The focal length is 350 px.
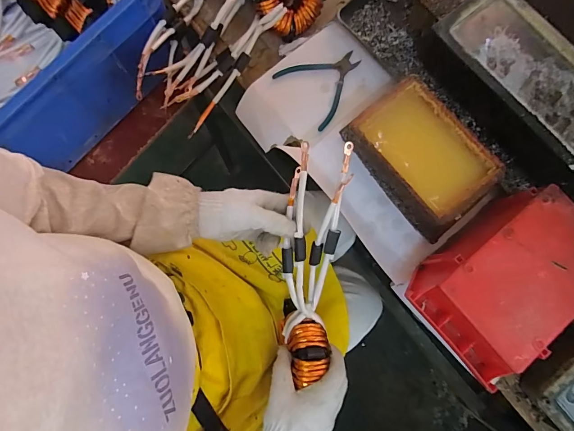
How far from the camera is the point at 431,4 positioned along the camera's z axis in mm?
545

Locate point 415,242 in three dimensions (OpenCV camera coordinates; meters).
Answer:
(0.200, 0.043, 0.540)

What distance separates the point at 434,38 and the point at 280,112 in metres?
0.29

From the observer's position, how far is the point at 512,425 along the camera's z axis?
105.7 centimetres

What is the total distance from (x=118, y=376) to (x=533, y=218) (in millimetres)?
486

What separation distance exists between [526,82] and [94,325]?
60.9 centimetres

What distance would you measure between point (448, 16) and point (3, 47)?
851 millimetres

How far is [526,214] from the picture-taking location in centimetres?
44.2

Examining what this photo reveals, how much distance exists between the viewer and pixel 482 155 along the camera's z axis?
1.685 ft

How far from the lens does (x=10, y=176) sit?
0.961 feet

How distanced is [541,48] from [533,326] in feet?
1.32

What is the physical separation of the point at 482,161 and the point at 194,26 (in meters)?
0.56

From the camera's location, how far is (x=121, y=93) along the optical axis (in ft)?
2.18

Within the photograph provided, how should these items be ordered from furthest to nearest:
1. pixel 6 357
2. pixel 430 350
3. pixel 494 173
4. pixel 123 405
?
1. pixel 430 350
2. pixel 494 173
3. pixel 123 405
4. pixel 6 357

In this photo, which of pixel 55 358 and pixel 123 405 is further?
pixel 123 405

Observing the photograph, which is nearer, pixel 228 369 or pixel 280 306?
pixel 228 369

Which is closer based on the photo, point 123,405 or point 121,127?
point 123,405

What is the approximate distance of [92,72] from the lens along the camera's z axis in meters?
0.58

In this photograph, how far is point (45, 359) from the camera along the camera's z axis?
7.43 inches

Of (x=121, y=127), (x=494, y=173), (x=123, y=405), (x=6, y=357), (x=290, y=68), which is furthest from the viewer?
(x=121, y=127)

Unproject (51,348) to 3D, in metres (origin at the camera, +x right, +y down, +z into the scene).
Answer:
(-0.132, 0.074, 0.193)

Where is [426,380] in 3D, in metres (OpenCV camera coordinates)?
(0.495, 0.586, 1.228)

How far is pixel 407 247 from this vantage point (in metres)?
0.54
